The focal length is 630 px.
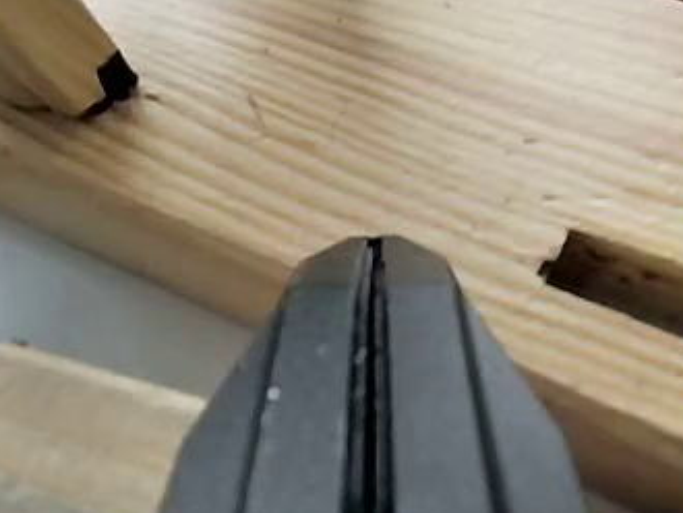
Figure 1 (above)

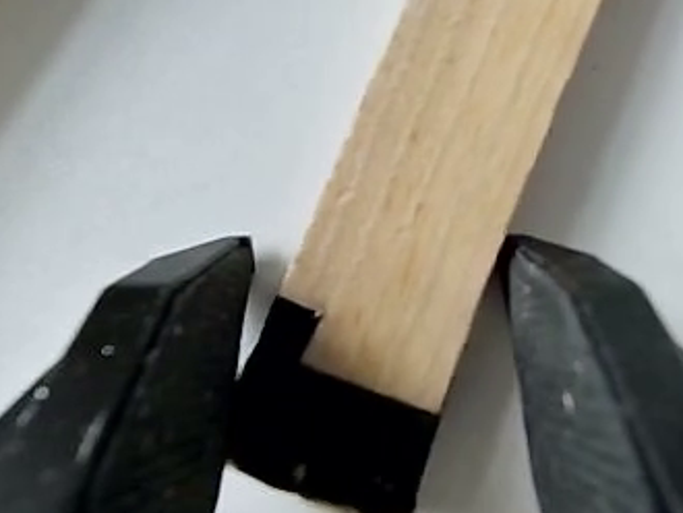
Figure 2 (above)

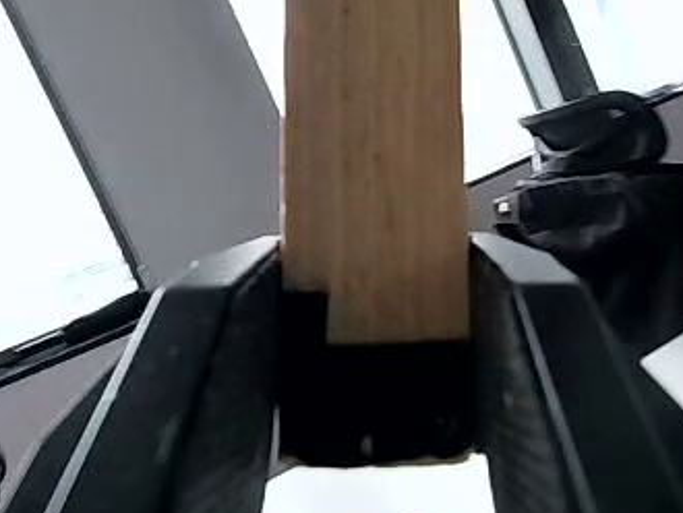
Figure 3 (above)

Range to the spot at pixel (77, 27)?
Roughly 1430mm.
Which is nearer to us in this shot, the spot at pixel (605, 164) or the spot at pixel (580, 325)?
The spot at pixel (580, 325).
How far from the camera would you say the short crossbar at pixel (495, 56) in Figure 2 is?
Roughly 92mm.
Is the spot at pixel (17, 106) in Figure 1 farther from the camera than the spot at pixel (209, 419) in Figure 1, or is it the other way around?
The spot at pixel (17, 106) in Figure 1.
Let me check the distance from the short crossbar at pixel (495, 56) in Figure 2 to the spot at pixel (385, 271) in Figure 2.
Roughly 37mm.
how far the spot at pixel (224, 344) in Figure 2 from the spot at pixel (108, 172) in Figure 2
Roughly 41mm.
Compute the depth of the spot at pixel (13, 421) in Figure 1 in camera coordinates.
Roughly 107mm.
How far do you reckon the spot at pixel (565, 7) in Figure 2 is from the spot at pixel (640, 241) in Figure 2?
Roughly 40mm.
